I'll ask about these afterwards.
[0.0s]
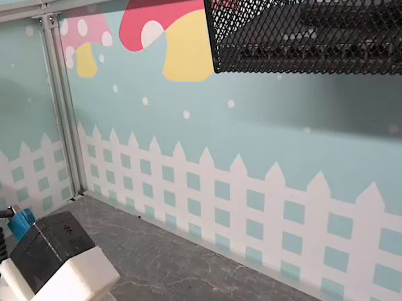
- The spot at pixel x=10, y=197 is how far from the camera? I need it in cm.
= 79.3
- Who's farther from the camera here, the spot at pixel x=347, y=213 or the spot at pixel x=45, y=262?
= spot at pixel x=347, y=213
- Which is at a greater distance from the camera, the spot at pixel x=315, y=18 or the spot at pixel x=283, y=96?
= spot at pixel x=283, y=96
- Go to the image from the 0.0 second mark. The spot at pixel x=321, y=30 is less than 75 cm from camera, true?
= Yes
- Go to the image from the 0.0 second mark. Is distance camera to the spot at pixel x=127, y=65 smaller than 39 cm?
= No
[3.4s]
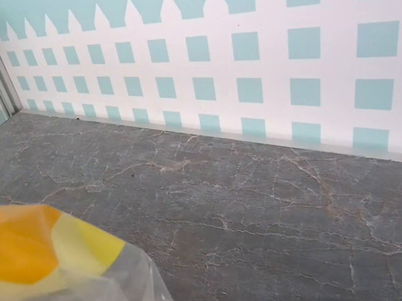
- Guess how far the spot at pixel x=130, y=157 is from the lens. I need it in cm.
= 48.9
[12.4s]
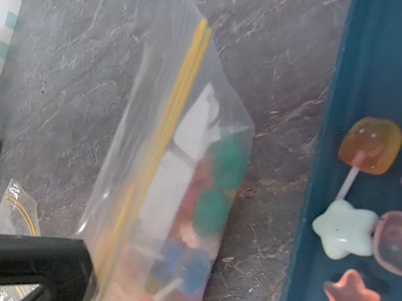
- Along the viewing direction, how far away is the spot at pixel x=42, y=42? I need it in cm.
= 51.2
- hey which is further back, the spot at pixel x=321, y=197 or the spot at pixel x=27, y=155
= spot at pixel x=27, y=155
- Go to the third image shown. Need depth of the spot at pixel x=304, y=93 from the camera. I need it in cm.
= 23.4
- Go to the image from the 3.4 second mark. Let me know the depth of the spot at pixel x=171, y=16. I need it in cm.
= 48.4
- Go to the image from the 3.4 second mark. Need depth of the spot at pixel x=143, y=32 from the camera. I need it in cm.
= 51.4
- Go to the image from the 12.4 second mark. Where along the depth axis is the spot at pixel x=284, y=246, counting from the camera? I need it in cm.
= 21.4
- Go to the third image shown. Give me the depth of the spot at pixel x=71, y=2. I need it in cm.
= 48.1
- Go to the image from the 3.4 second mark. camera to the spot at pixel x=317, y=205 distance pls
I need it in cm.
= 37.3
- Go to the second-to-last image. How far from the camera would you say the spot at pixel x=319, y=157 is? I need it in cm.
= 42.8
